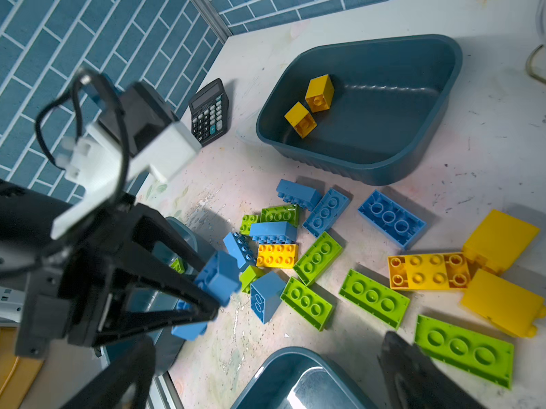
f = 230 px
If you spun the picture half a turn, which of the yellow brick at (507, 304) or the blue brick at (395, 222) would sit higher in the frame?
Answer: The yellow brick.
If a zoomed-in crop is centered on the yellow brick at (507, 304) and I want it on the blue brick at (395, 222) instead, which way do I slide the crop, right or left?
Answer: Left.
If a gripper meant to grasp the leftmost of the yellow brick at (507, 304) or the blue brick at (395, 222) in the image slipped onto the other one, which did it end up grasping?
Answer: The yellow brick.
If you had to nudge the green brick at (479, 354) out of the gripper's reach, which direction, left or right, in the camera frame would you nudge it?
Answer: Right.
